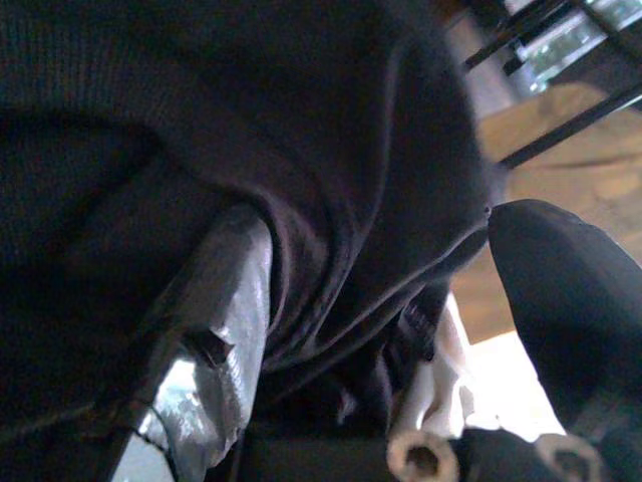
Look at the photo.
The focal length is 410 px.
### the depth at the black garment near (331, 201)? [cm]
Somewhere near 10.2 centimetres.

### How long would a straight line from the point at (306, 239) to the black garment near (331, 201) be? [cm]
Close to 1.2 centimetres.

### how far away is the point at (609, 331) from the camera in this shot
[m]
Around 0.062 metres.

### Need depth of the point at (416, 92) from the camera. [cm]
10.7 centimetres from the camera.

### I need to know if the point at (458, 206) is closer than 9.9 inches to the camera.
Yes

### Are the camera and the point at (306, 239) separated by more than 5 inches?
No

